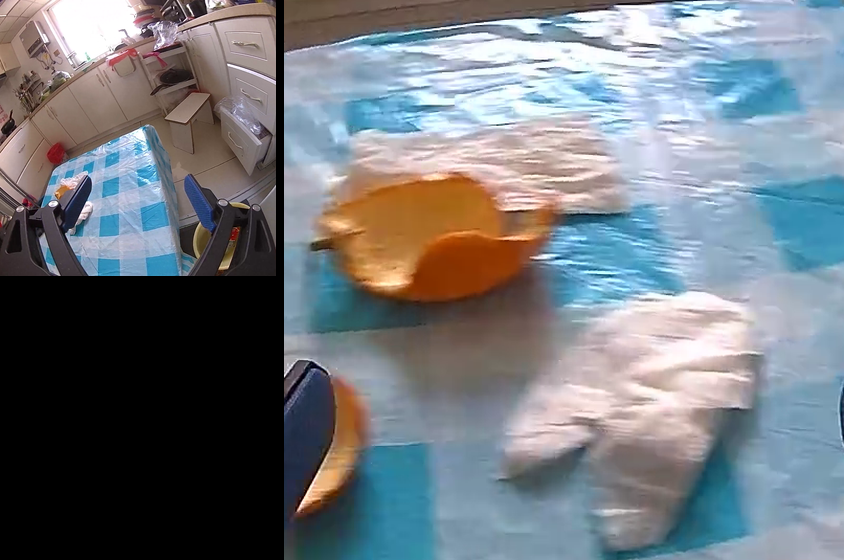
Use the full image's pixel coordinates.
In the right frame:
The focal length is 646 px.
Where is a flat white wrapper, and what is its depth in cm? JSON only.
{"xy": [506, 163], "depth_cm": 33.2}
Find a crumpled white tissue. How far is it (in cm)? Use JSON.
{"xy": [642, 420], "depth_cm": 21.5}
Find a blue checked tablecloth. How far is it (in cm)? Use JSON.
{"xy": [799, 555], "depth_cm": 19.1}
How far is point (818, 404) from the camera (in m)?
0.237
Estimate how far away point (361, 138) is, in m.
0.323
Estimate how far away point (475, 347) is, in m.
0.262
